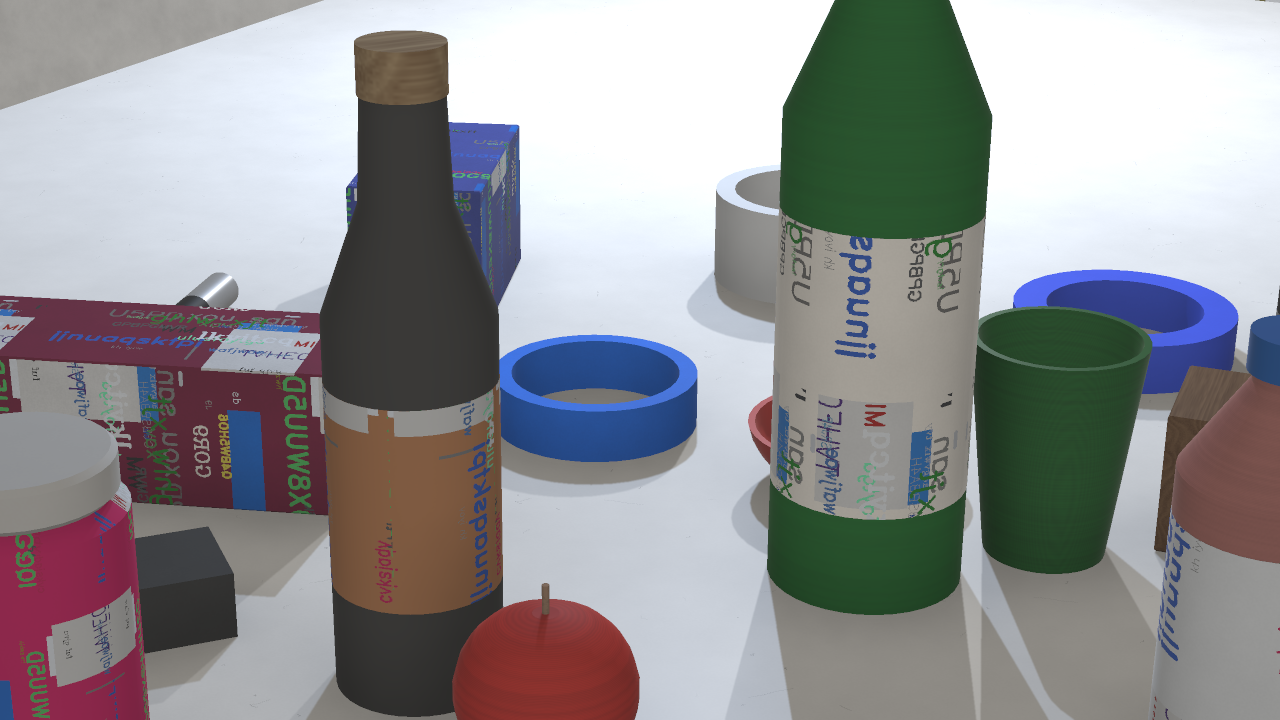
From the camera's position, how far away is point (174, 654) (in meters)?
0.808

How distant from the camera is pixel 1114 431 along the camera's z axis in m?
0.850

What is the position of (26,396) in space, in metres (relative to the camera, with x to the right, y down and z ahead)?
(-0.252, 0.015, 0.914)

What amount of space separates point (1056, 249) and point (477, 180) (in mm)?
347

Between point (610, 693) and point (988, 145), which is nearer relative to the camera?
point (610, 693)

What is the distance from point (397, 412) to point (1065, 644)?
0.270m

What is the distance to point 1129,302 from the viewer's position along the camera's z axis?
112.6 cm

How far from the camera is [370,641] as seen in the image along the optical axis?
76.2 cm

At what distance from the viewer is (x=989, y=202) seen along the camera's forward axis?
1.321 m

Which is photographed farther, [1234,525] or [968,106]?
[968,106]

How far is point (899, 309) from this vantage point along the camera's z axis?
0.796 m

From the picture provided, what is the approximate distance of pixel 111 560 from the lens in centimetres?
67.9

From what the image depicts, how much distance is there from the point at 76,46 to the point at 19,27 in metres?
0.115

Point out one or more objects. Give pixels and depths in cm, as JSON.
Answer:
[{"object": "bottle", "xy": [409, 398], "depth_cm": 72.5}, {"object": "cup", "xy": [1054, 431], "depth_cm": 84.4}]

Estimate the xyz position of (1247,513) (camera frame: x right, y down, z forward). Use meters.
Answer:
(0.185, 0.047, 0.676)

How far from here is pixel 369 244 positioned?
72.0 cm

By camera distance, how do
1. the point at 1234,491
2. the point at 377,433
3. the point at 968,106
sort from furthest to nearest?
the point at 968,106, the point at 377,433, the point at 1234,491

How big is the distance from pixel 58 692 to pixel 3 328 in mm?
299
